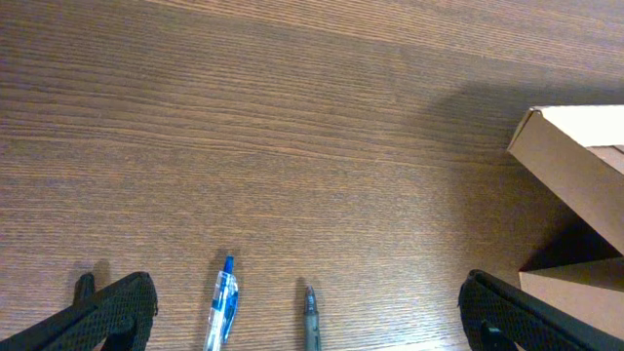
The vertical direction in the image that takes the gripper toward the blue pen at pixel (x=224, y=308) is down.
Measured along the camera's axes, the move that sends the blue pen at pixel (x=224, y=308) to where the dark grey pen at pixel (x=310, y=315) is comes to 5.5 cm right, 1.0 cm down and 1.4 cm forward.
